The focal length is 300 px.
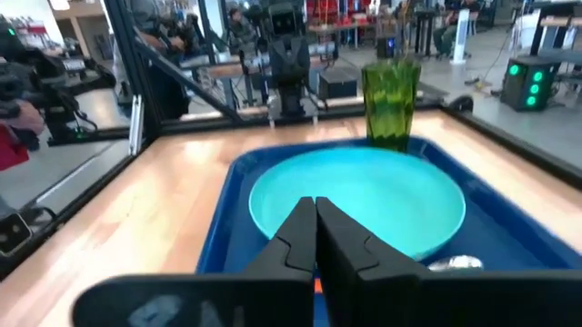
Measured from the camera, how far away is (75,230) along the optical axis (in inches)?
15.91

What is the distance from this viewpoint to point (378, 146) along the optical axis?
0.503 metres

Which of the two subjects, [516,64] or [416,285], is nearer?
[416,285]

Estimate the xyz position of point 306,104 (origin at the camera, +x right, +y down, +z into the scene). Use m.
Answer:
(0.041, -0.153, 0.744)

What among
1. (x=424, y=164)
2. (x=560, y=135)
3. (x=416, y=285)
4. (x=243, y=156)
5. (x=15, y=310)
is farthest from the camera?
(x=560, y=135)

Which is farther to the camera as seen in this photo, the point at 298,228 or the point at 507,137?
the point at 507,137

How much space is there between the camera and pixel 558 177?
40.4 cm

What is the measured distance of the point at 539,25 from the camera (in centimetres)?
316.4

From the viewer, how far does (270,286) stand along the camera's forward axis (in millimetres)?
34

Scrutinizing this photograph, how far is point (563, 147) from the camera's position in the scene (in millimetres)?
2112

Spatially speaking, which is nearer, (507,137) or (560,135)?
(507,137)

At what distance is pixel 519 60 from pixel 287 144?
3442 millimetres

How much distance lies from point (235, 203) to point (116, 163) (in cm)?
36.3

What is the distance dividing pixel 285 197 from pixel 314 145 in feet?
0.607

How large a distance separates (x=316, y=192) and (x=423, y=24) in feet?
18.171

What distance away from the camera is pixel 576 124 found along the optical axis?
2.456m

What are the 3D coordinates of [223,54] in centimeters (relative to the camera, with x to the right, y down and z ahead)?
(-51.5, -83.8, 224.1)

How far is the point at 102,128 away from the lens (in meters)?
0.836

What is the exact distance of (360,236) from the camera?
0.243ft

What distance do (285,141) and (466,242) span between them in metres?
0.411

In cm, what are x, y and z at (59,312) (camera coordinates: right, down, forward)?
(-21.9, 14.0, 27.6)

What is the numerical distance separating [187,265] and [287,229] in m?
0.281

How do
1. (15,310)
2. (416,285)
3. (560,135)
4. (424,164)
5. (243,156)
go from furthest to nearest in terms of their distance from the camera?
1. (560,135)
2. (243,156)
3. (424,164)
4. (15,310)
5. (416,285)
